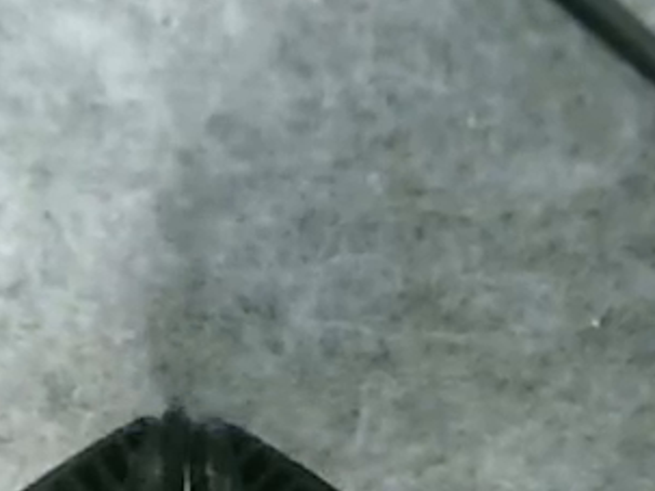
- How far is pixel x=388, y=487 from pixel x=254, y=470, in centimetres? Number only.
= 2.1
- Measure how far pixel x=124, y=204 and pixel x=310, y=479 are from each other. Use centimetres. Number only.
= 3.8
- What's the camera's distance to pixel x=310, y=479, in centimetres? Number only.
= 11.3
